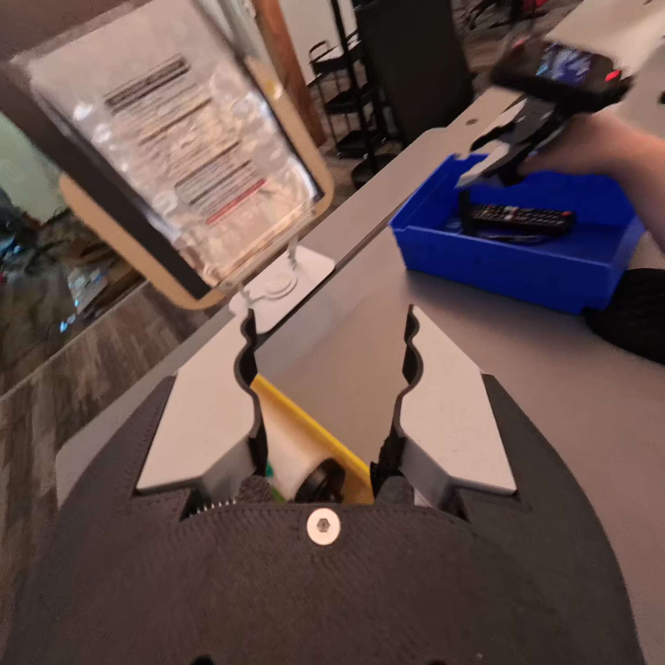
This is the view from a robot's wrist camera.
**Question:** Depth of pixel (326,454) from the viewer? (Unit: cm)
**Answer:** 31.7cm

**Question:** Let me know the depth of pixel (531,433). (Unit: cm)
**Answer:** 7.1cm

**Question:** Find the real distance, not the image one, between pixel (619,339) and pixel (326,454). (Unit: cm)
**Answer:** 37.0cm

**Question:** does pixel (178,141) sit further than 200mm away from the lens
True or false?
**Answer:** true

